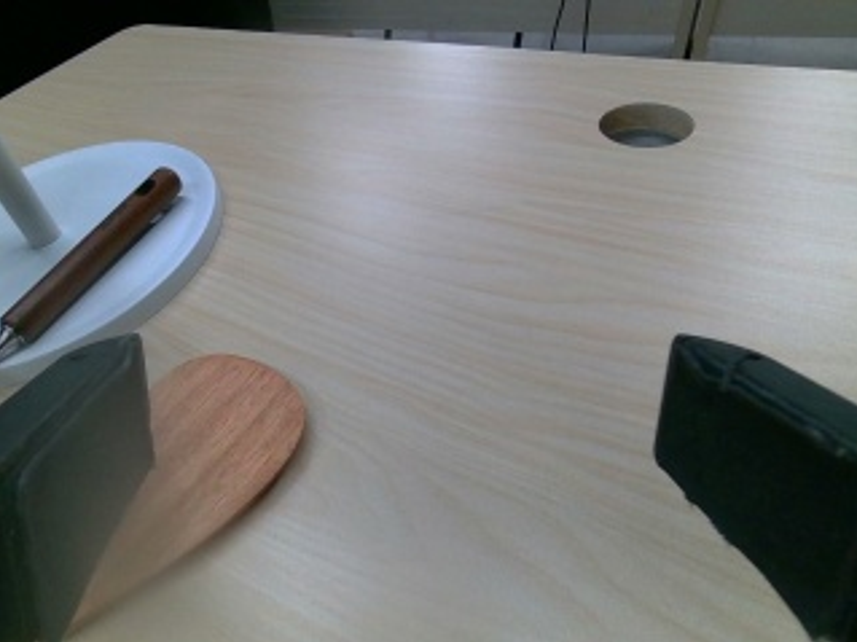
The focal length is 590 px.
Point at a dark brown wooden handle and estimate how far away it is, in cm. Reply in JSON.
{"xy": [49, 299], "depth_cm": 28.2}
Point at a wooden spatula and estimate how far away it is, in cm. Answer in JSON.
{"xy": [227, 406], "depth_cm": 23.5}
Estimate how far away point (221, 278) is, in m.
0.30
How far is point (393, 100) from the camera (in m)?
0.41
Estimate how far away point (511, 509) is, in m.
0.19
